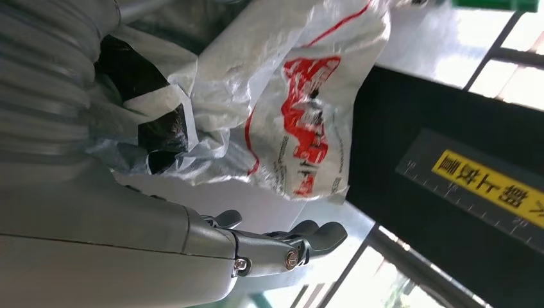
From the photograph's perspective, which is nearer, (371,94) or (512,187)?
(512,187)

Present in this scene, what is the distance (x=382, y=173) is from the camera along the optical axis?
0.267 metres

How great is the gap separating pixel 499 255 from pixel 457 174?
0.065 meters

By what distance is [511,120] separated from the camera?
216 millimetres

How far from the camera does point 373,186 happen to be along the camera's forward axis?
0.271 m

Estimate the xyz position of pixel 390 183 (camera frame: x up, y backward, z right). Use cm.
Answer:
(-2.5, -26.2, 11.3)

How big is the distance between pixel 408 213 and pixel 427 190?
26mm

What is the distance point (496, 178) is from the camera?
0.213m

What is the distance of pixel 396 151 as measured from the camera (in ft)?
0.868

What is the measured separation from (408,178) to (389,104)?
0.253 feet

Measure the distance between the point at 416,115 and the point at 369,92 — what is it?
0.057 m

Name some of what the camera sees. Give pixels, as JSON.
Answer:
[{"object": "parcel", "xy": [301, 97]}]

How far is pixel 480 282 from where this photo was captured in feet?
0.674

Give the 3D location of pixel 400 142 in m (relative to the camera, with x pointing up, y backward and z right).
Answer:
(0.014, -0.264, 0.123)

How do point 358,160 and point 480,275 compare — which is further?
point 358,160

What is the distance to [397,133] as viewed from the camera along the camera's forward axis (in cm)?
26.7

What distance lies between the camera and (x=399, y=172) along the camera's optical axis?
0.258 metres
